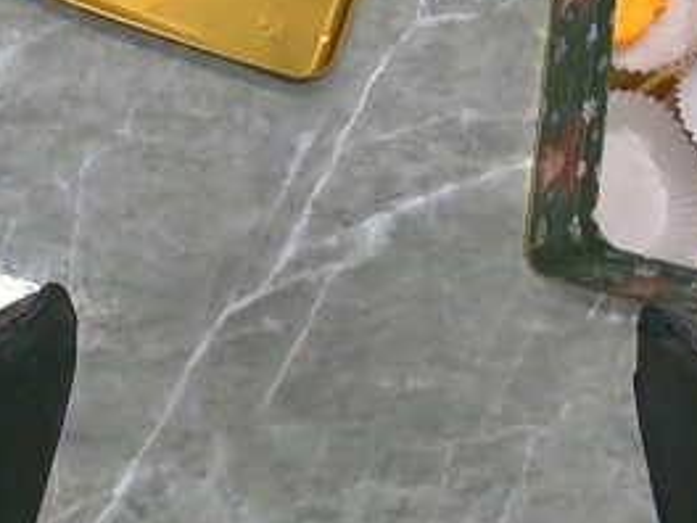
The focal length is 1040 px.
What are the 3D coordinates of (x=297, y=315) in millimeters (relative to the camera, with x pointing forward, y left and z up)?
(392, 19, -20)

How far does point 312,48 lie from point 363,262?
0.290ft

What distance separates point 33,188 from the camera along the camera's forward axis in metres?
0.370

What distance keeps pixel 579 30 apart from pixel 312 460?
0.668 feet

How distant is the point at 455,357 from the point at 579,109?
11.0 cm

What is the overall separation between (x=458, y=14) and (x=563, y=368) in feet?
0.513

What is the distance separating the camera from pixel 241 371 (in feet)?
1.250

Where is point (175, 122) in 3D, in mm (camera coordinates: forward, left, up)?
(391, 65, 53)

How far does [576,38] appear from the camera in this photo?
421 millimetres

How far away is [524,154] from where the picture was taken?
435 millimetres

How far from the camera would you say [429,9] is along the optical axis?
435 millimetres

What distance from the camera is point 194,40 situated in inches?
15.58

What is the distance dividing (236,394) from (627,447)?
0.164m

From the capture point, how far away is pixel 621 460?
1.386 feet

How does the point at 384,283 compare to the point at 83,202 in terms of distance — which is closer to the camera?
the point at 83,202

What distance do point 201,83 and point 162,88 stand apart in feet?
0.050

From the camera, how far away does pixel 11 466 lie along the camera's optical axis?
0.426 feet

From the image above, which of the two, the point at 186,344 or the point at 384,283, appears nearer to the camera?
the point at 186,344

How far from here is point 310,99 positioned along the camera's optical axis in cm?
41.0

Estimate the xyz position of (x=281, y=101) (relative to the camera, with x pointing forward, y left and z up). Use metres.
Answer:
(0.405, 0.026, 0.063)
